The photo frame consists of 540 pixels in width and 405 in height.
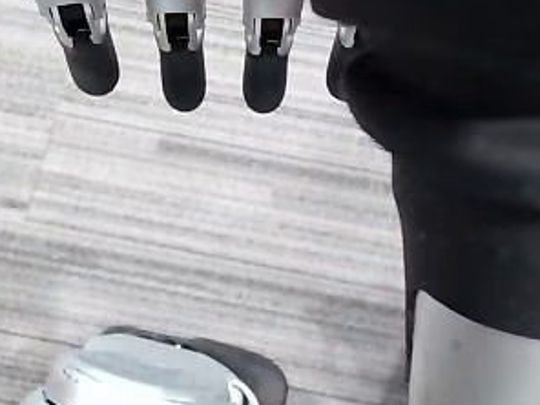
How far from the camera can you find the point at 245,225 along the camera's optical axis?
564 mm

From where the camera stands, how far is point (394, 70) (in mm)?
66

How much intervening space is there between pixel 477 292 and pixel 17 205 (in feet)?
1.862

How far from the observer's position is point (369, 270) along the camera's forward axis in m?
0.556

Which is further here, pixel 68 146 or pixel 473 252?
pixel 68 146

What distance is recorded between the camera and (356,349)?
53.1cm

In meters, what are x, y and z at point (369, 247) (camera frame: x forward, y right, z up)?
(0.564, 0.100, -0.046)

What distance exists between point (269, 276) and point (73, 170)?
23.4 cm

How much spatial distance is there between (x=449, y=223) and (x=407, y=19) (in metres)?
0.025

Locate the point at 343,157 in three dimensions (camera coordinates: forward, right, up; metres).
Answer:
(0.595, 0.077, 0.046)

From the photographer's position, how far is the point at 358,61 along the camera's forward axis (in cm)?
7.3

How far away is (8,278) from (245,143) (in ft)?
0.920

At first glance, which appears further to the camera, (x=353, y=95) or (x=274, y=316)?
(x=274, y=316)

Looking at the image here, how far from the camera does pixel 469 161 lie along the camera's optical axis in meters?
0.063

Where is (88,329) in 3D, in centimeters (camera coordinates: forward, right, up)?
(52.5, -17.9, -12.5)

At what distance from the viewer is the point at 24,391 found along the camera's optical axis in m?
0.508

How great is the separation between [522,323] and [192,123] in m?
0.549

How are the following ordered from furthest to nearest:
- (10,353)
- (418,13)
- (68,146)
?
(68,146) > (10,353) > (418,13)

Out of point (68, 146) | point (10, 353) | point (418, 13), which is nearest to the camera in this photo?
point (418, 13)

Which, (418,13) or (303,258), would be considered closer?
(418,13)

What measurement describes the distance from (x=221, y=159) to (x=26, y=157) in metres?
0.207

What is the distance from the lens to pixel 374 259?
22.04 inches

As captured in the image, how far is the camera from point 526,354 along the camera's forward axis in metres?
0.074
